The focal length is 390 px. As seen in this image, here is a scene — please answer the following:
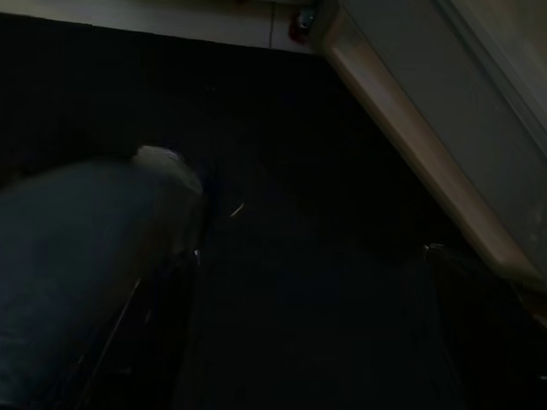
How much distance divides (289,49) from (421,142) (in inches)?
11.48

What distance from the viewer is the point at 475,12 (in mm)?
345

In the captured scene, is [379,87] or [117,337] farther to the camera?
[379,87]

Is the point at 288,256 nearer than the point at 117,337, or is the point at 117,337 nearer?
the point at 117,337

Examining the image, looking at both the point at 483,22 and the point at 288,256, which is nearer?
the point at 483,22

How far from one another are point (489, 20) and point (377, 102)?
0.305 meters

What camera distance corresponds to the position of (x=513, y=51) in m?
0.343

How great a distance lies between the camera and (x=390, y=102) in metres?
0.638

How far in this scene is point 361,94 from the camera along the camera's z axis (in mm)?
654

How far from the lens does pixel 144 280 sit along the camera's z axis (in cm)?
9.0

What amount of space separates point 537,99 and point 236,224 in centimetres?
47.6

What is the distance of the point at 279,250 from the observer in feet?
2.306

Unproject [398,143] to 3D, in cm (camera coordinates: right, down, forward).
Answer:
(21.7, -10.7, 67.2)

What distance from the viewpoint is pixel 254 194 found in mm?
694

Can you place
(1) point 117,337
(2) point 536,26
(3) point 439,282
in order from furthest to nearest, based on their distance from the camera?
(2) point 536,26, (3) point 439,282, (1) point 117,337

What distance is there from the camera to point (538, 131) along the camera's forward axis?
1.186 feet

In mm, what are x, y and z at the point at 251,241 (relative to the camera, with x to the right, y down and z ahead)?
(-39, 65, 695)

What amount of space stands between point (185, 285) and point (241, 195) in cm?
60.0

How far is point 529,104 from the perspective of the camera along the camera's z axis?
1.169ft

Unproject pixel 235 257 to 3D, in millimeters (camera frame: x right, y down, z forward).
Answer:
(-68, 93, 690)

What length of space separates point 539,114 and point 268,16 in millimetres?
509

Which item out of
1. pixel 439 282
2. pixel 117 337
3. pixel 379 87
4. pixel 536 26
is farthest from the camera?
pixel 379 87
